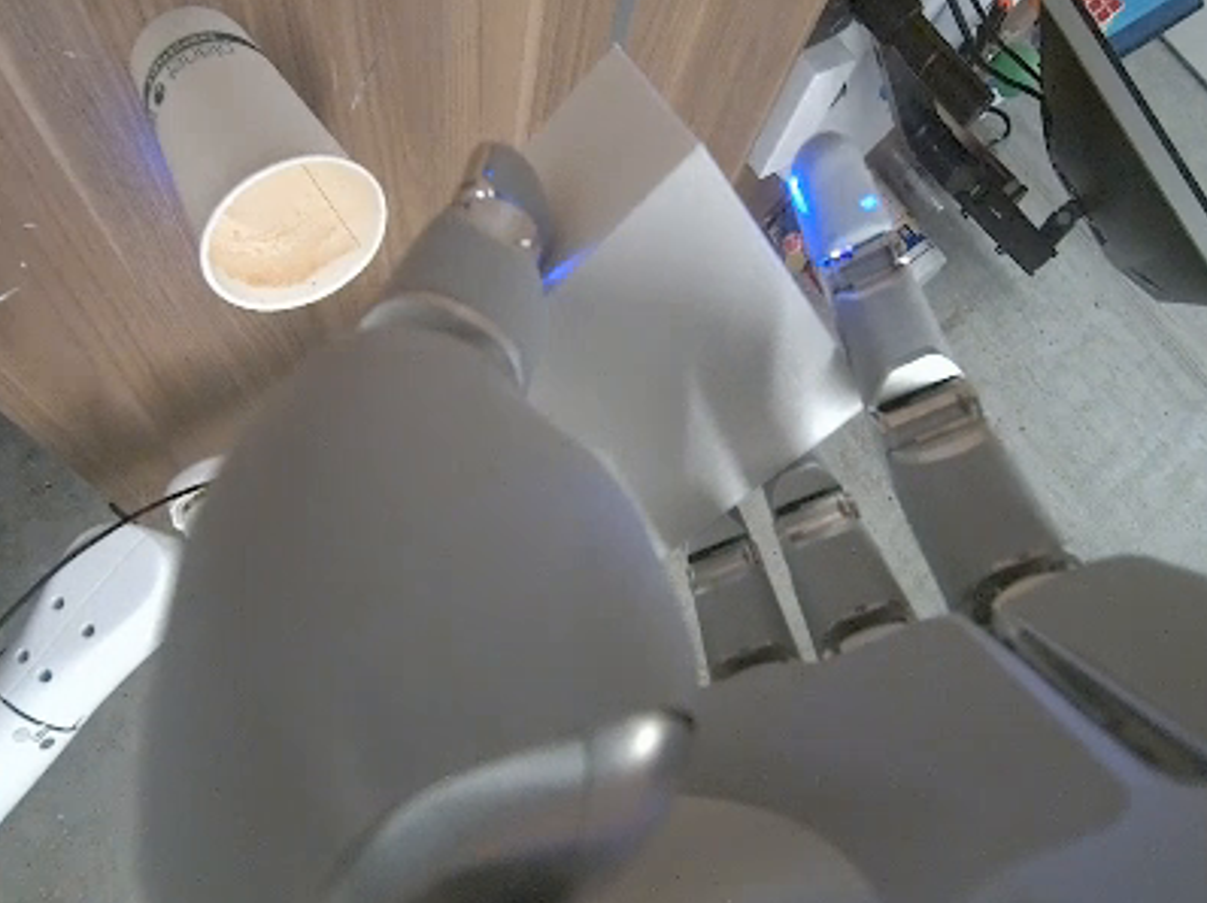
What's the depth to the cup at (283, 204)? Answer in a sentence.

From the viewpoint of this photo, the cup at (283, 204) is 35.0 centimetres away.

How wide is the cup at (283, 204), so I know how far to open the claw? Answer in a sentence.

To fit around the cup at (283, 204), the fingers should spread 6.8 centimetres.

